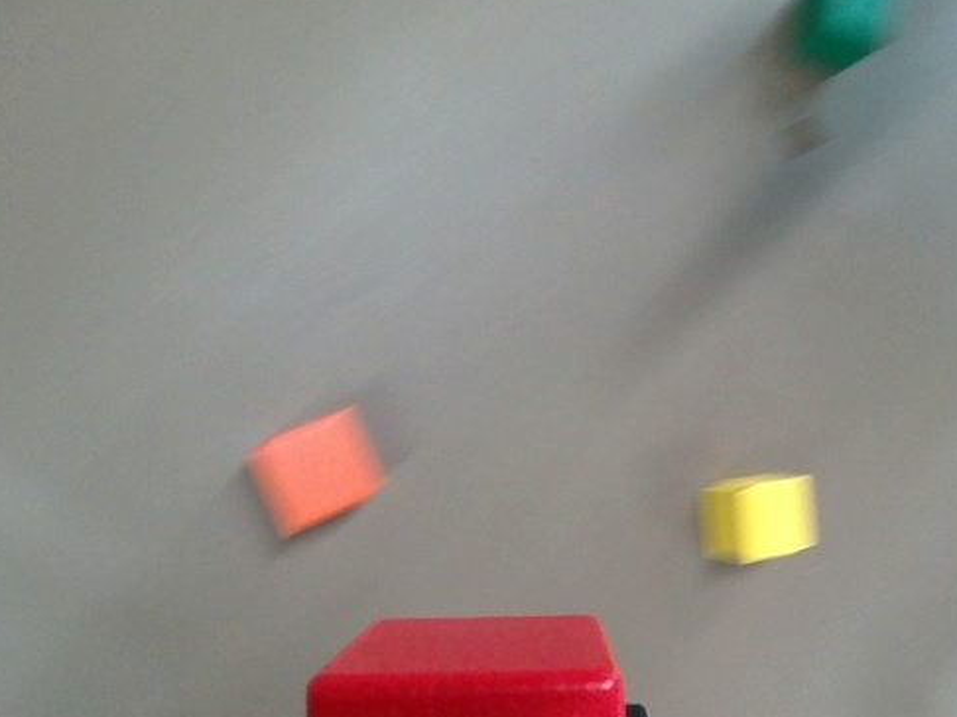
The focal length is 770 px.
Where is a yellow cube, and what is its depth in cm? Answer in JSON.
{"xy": [755, 517], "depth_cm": 52.1}
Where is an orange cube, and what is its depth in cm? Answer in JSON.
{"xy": [314, 471], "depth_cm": 41.2}
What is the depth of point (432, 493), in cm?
48.4
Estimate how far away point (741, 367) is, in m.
0.565
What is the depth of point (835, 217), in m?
0.596
